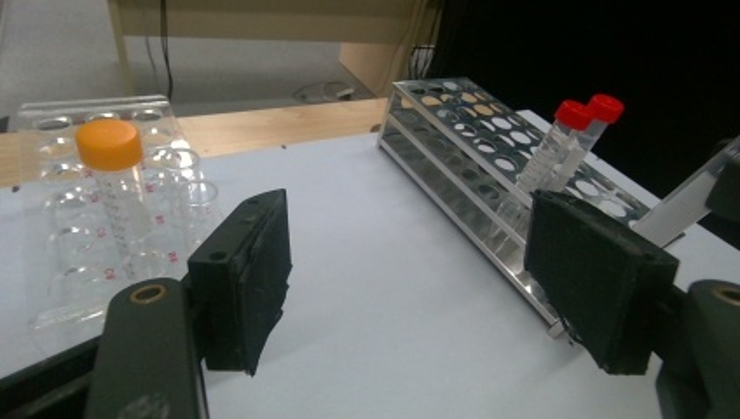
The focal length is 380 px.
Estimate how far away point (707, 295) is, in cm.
6.1
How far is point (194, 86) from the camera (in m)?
1.73
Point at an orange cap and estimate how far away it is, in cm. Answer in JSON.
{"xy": [109, 142], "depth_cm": 13.8}
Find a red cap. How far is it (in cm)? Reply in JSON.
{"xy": [575, 116], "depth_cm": 23.7}
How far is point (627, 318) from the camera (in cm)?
7.0
